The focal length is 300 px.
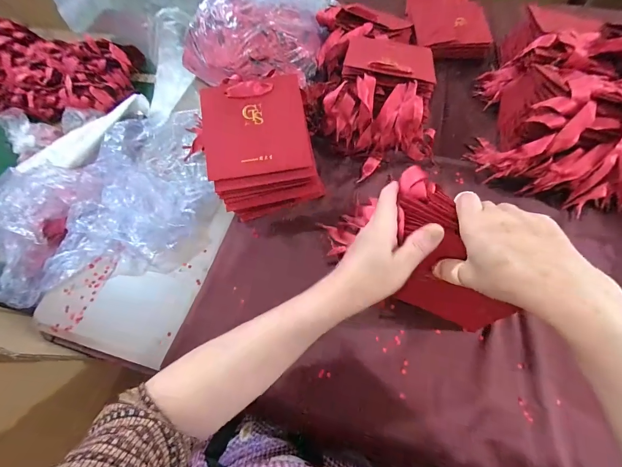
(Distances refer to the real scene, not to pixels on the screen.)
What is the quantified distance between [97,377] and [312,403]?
32.3 centimetres

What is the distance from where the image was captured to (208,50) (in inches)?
20.38

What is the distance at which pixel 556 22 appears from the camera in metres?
0.60

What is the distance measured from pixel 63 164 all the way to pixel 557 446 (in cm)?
93.7

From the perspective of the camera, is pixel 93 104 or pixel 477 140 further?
pixel 93 104

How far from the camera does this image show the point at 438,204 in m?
0.30

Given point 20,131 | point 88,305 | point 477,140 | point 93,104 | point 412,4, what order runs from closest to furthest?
point 88,305 → point 477,140 → point 412,4 → point 20,131 → point 93,104

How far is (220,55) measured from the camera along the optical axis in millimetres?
509

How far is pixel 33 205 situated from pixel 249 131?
0.39 m

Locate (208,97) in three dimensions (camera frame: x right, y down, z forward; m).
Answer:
(-0.141, -0.187, 0.415)

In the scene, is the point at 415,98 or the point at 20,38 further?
the point at 20,38

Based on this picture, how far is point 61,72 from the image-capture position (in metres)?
0.88

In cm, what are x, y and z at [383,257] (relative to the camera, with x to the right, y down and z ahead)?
(6.6, 2.2, 27.5)

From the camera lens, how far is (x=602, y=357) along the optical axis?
20.0 cm

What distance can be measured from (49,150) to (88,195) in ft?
1.11

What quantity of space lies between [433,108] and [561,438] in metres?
0.52

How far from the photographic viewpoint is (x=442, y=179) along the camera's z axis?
49.4 centimetres

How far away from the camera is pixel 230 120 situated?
1.351ft

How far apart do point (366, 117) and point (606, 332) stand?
1.232ft

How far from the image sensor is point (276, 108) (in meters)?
0.42

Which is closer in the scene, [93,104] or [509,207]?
[509,207]

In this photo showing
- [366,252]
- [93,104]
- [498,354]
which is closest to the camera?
[366,252]

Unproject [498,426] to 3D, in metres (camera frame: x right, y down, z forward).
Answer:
(0.206, 0.212, 0.332)
